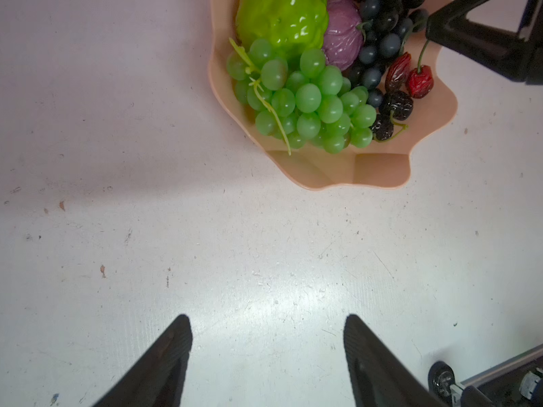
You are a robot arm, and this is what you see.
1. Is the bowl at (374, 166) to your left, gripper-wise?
No.
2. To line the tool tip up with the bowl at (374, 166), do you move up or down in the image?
Up.
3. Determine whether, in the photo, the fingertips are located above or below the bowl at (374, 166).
Below.
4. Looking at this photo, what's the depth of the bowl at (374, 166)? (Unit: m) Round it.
0.23 m.
